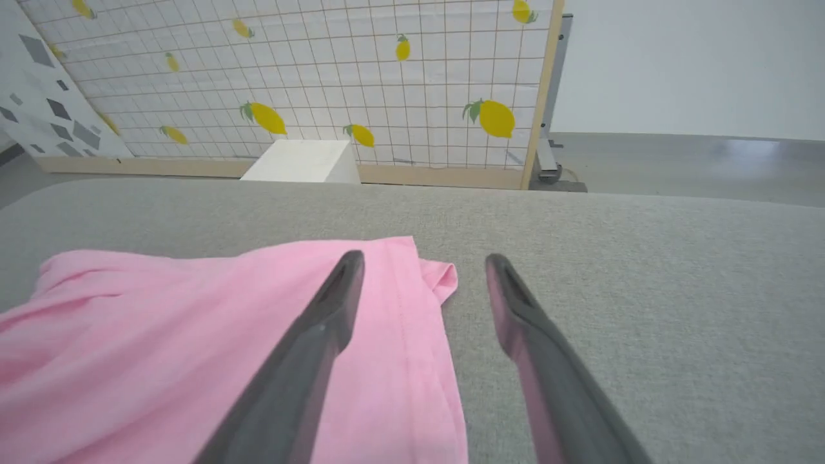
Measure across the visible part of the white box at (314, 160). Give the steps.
Real size: about 25.3 cm
Edge pixels: (257, 159), (355, 162)
Apparent size = sqrt((355 - 257)^2 + (162 - 159)^2) = 98 px
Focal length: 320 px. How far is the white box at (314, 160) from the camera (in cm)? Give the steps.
Depth = focal length * real size / apparent size = 320 * 25.3 / 98 = 82.6 cm
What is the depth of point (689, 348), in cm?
17.6
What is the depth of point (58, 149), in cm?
109.4
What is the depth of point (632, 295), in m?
0.20
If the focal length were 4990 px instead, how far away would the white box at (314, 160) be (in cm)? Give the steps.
Depth = focal length * real size / apparent size = 4990 * 25.3 / 98 = 1288.2 cm
